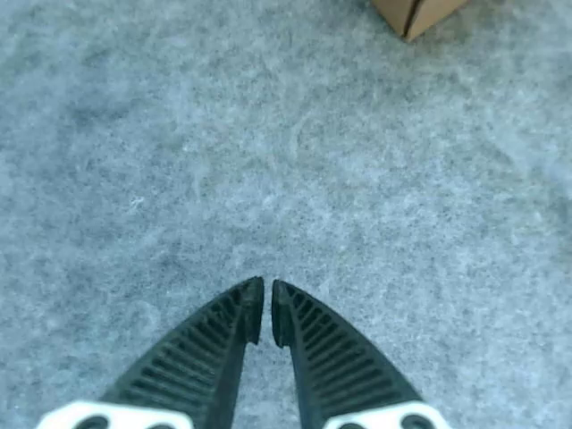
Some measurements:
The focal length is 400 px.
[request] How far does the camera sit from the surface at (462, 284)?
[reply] 13.5 cm.
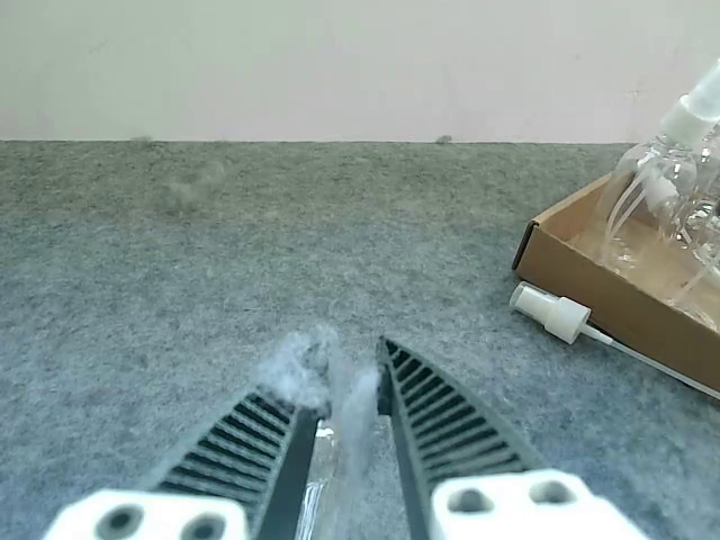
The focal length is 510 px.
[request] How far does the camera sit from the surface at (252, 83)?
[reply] 40.4 cm.
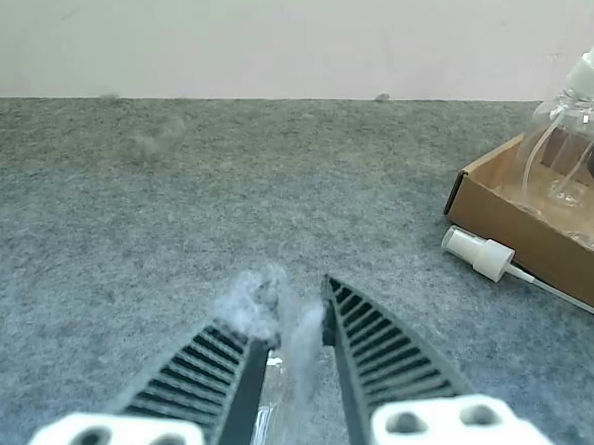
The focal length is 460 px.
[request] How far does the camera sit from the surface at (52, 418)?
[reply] 19.8 cm.
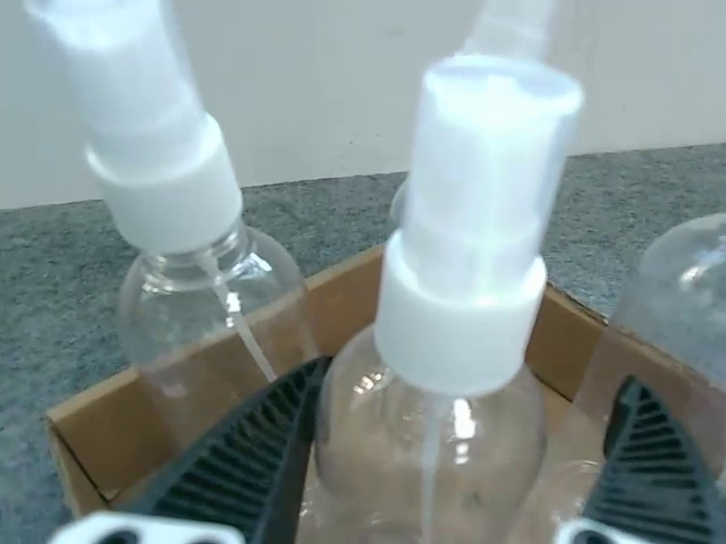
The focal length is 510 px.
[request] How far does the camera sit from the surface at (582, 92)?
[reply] 30.7 cm.
